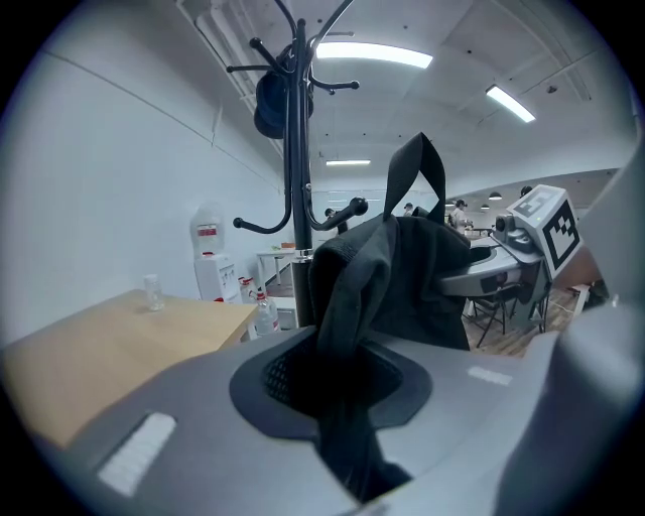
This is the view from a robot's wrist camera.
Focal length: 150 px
- the coat rack at [294, 152]-the spot at pixel [253, 243] closer to camera: coat rack at [294, 152]
